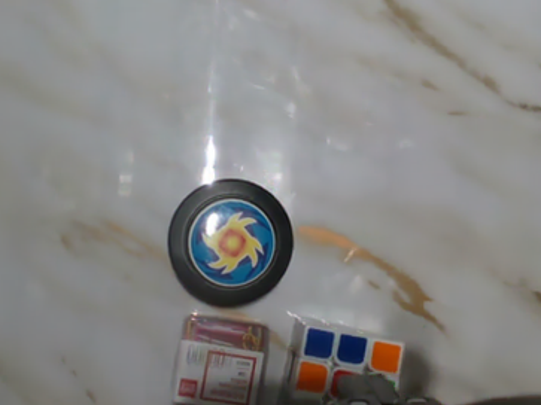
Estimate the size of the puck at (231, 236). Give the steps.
Physical size ≈ 7.4 cm
Edges: (231, 179), (231, 305)
Size in pixels = 305 - 179 = 126 px
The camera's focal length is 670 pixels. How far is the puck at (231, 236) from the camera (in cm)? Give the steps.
Depth = focal length × physical size / size in pixels = 670 × 7.4 / 126 = 39.3 cm
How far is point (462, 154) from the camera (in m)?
0.42
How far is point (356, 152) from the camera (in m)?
0.42
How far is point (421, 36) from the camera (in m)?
0.42
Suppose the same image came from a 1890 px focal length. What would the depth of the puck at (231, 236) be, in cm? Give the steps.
Depth = focal length × physical size / size in pixels = 1890 × 7.4 / 126 = 111.0 cm
